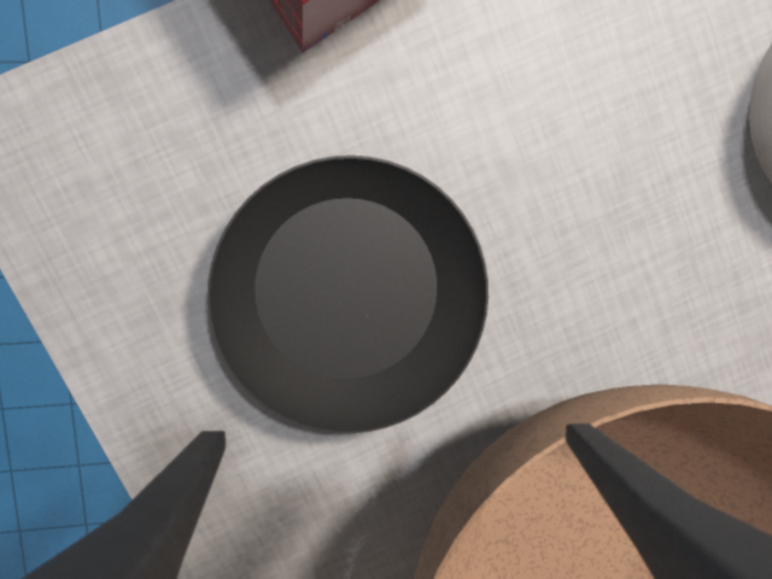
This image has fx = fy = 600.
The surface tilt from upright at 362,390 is 39 deg.
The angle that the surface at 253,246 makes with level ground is 51 deg.
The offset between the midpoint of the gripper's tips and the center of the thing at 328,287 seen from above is 1.4 cm.
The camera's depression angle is 78 deg.
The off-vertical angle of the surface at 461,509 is 5 deg.
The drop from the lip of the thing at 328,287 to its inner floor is 2.4 cm.
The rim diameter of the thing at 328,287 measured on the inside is 11.7 cm.
